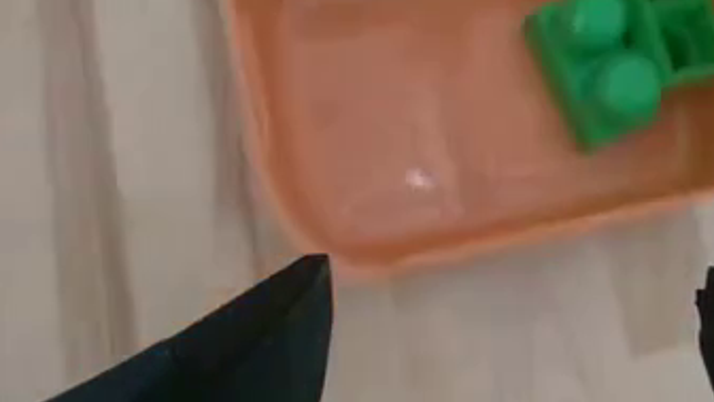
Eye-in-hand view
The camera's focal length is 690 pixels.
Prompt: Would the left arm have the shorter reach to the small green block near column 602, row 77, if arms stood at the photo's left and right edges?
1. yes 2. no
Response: 2

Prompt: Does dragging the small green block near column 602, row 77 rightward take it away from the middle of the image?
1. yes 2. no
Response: 1

